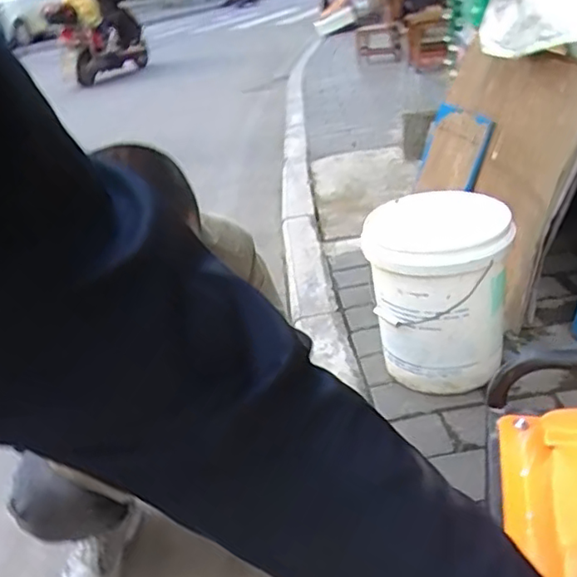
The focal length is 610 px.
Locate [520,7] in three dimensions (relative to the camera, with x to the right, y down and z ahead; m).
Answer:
(0.691, -0.835, 1.800)

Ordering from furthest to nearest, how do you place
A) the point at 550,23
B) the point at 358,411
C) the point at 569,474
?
1. the point at 550,23
2. the point at 569,474
3. the point at 358,411

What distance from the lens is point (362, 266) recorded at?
2.136 meters

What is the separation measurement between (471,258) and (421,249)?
10.2cm

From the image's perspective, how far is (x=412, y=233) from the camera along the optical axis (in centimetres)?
133.4

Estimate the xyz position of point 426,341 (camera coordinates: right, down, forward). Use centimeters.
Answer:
(30.6, 11.7, 134.6)

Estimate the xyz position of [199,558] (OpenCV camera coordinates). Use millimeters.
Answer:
(-196, 596, 1336)

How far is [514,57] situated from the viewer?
194.2 cm

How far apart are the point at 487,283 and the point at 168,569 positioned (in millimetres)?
936

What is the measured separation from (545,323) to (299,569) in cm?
148.2

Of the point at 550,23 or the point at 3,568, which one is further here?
the point at 550,23

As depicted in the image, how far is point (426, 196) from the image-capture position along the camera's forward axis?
1.470 m

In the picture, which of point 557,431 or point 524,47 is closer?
point 557,431

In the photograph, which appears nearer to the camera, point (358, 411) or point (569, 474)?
point (358, 411)

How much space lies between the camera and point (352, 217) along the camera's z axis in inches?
102.33

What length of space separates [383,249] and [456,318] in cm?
21.4

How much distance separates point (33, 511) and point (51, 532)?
0.210 feet

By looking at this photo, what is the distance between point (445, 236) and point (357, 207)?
1458mm

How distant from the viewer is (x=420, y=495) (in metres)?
0.320

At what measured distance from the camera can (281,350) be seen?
280 mm

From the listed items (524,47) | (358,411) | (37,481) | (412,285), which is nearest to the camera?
(358,411)

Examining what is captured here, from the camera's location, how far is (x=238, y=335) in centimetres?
27.5

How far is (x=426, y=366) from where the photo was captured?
4.579 feet
